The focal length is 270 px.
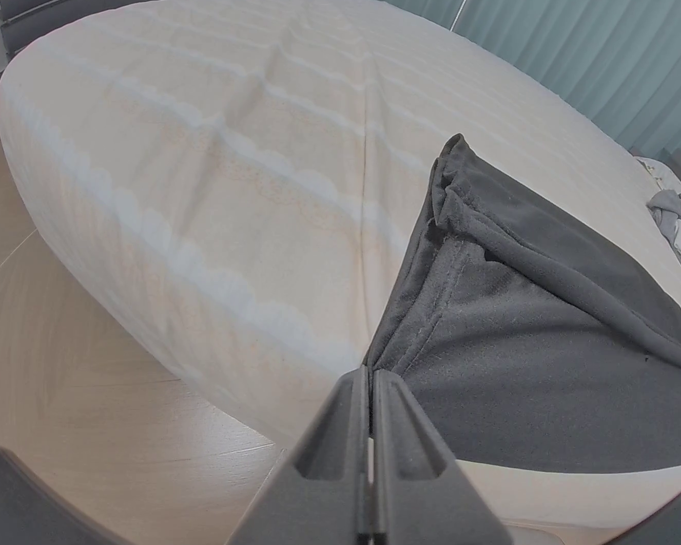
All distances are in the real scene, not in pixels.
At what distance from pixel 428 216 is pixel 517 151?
0.212 metres

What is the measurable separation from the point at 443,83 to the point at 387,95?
0.494 ft

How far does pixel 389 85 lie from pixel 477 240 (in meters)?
0.227

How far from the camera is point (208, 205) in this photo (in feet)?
0.399

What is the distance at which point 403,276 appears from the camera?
12.9 cm

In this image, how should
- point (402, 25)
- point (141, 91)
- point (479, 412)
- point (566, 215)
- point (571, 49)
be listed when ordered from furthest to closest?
point (571, 49) > point (402, 25) > point (566, 215) > point (141, 91) > point (479, 412)

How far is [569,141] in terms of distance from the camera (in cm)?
37.5

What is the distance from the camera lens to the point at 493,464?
10.0 cm

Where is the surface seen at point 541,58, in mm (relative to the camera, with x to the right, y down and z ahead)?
(1070, -1131, 905)

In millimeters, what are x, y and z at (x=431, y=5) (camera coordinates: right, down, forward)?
(474, -1469, 984)

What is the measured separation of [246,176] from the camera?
13.4 cm

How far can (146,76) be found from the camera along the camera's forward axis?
0.163 metres

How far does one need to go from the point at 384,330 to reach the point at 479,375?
0.048 meters

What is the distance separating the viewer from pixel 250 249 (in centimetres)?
11.7

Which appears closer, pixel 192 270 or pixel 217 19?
pixel 192 270

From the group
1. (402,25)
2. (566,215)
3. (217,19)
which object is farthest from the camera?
(402,25)

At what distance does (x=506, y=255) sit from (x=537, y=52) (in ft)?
5.512

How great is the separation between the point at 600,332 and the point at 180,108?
31.8 centimetres

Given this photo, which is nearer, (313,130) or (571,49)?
(313,130)

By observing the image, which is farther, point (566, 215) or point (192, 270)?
point (566, 215)

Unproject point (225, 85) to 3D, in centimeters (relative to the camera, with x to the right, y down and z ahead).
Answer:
(-9.6, -14.5, 17.4)

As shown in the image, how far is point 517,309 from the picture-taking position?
0.118m

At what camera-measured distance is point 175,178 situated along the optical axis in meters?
0.124
